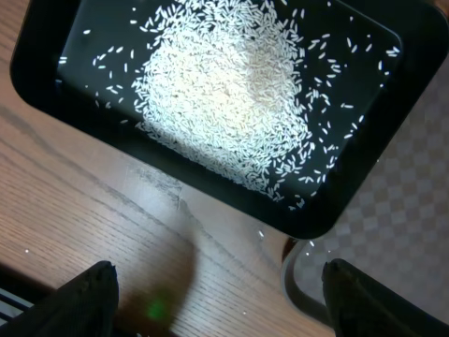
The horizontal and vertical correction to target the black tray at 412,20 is 14 cm right and 7 cm up.
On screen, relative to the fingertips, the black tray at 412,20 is higher.
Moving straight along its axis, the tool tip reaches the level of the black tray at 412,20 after 17 cm.
